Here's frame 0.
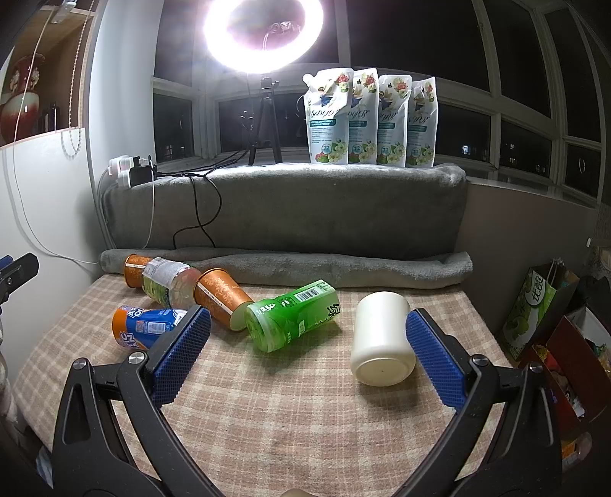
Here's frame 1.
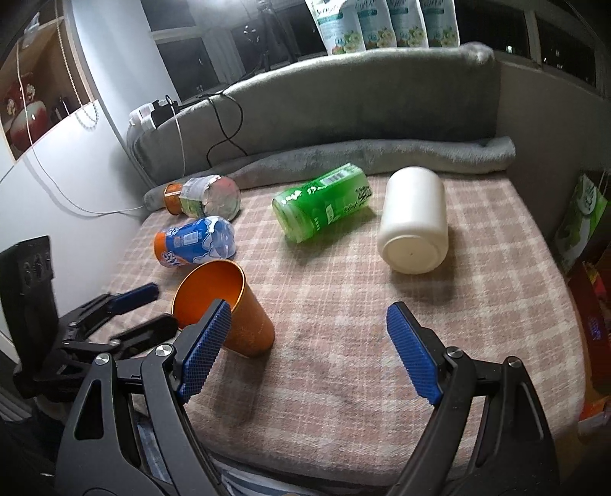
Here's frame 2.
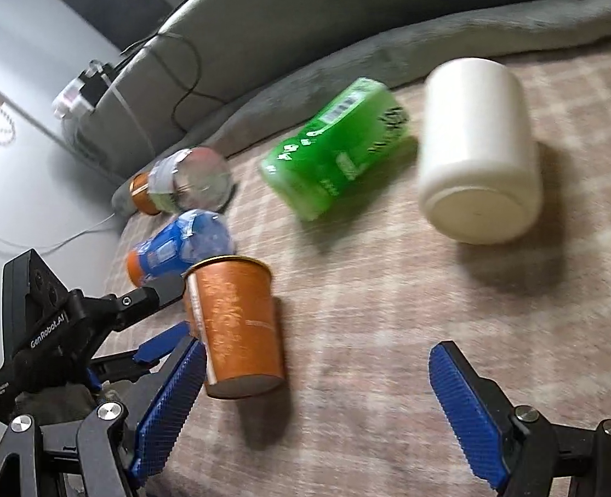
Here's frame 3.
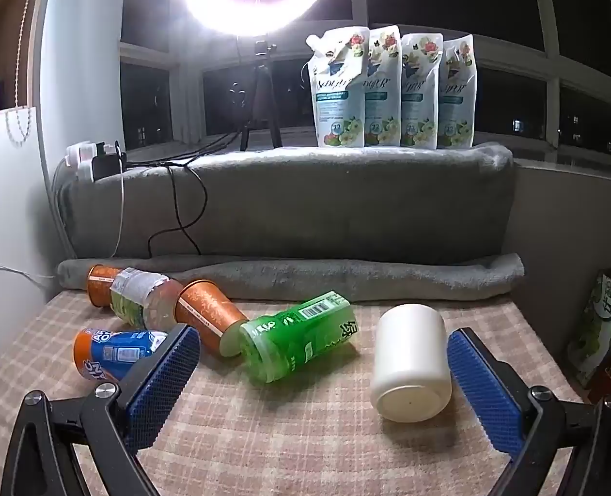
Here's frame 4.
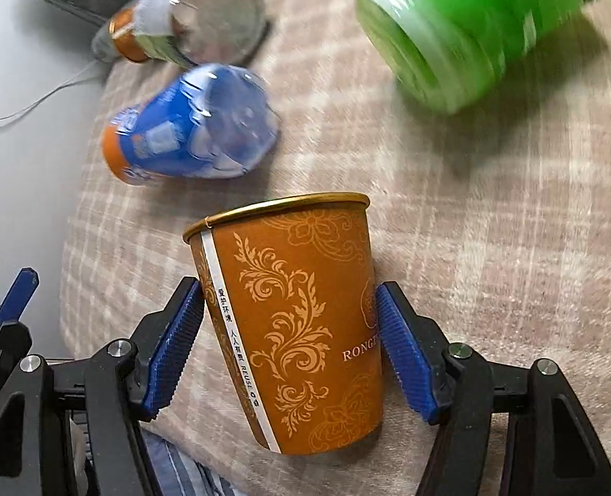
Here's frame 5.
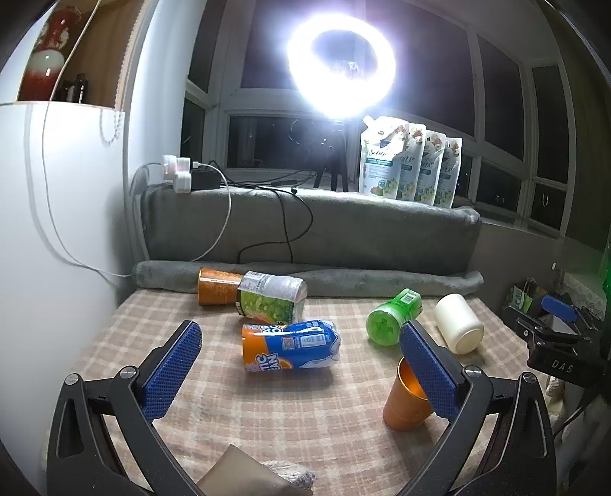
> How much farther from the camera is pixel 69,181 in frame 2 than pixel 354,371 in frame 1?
39 cm
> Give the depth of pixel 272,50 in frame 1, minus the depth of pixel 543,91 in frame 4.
76 cm
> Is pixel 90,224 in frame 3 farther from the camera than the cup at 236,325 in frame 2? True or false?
true
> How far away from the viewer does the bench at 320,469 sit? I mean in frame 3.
19 cm
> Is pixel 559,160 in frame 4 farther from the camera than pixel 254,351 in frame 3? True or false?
false
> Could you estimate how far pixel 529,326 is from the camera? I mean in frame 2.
14 cm
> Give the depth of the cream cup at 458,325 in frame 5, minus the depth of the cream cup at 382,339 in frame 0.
9 cm
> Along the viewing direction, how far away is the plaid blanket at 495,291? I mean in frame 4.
12 cm
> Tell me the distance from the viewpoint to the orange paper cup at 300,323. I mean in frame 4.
9 cm
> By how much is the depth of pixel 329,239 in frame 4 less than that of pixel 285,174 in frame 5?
109 cm
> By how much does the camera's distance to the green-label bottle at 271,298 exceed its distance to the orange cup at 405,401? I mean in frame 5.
16 cm
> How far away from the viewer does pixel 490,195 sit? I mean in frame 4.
12 cm
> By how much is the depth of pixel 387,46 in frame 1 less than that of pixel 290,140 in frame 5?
80 cm
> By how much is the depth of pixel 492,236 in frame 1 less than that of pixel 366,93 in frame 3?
23 cm
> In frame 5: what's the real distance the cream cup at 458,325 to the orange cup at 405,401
20 cm
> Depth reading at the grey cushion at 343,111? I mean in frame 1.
34 cm
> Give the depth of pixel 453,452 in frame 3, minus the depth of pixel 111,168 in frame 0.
-20 cm
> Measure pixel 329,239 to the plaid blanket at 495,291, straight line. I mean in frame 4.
8 cm
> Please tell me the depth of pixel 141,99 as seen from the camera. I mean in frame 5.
38 cm
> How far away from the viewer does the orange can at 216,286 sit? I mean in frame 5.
38 cm
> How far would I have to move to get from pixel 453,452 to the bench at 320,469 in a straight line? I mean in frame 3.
11 cm
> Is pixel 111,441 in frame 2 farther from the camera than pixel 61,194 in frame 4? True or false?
false
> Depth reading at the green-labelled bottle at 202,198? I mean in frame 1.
33 cm
